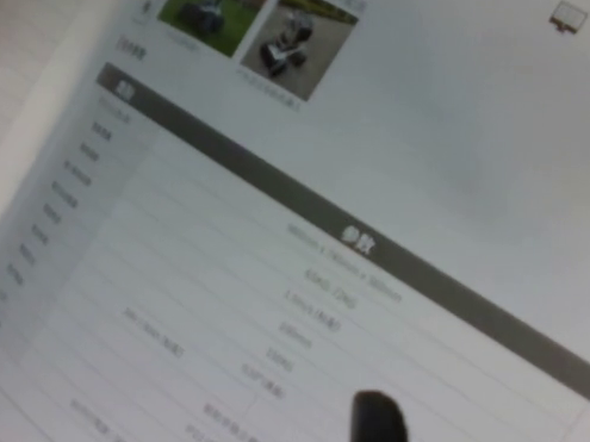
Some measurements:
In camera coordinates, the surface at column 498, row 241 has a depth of 0.193 metres.
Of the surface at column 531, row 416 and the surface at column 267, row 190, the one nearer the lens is the surface at column 531, row 416.
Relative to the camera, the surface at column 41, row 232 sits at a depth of 0.239 metres.
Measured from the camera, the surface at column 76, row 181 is 0.237 metres away.
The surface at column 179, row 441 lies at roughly 0.209 metres from the camera.
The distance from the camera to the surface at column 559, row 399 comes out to 0.183 metres.
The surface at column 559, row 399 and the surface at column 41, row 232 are 0.166 metres apart.
